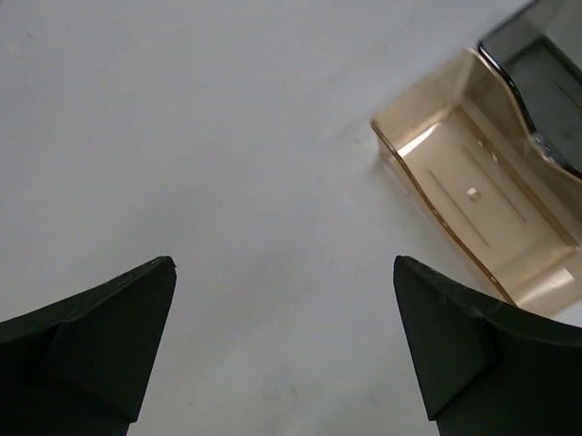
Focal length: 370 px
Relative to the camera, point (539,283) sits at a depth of 26.3 centimetres.
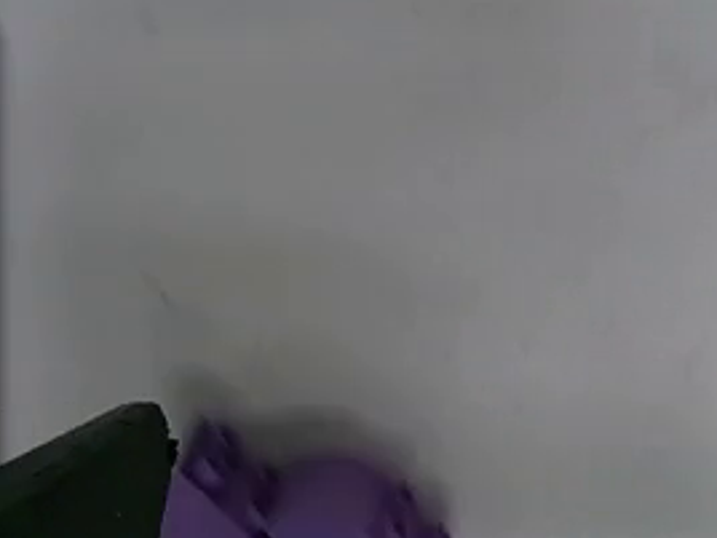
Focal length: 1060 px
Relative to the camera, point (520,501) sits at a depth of 28.2 centimetres.
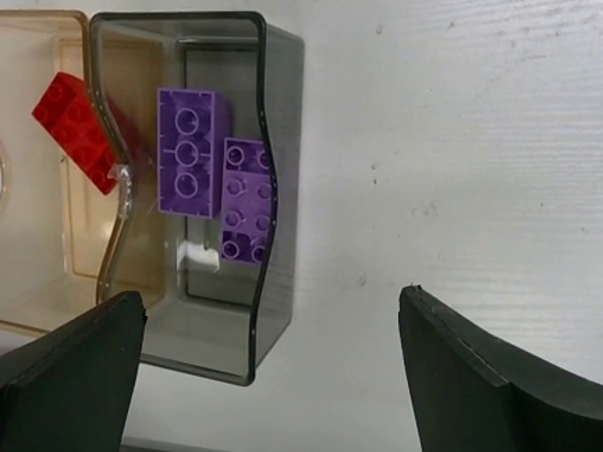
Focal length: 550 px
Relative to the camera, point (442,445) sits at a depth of 10.9 centimetres.
